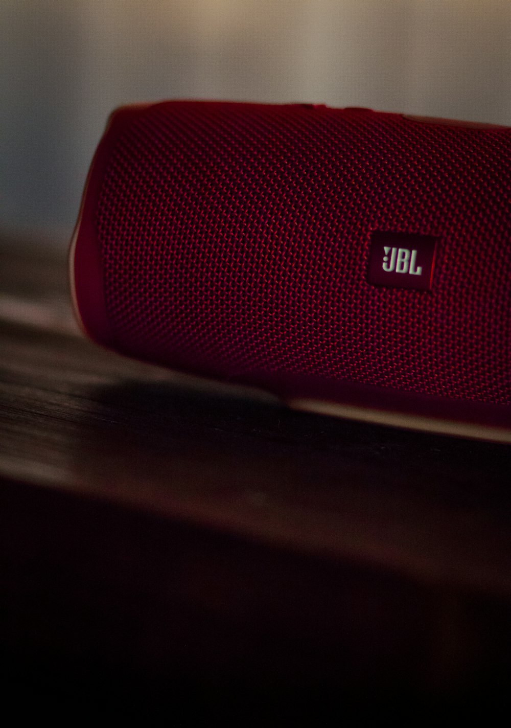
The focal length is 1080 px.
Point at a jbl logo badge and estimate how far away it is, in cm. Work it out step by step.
Pixel: (402, 260)
Opposite edges: (370, 256), (432, 264)
Size in pixels = sqrt((432 - 370)**2 + (264 - 256)**2) = 63 px
Real size ~ 2.0 cm
Depth = focal length * real size / size in pixels = 1080 * 2.0 / 63 = 34.3 cm
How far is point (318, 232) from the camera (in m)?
0.351
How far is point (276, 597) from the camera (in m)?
0.291
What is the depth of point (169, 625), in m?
0.299
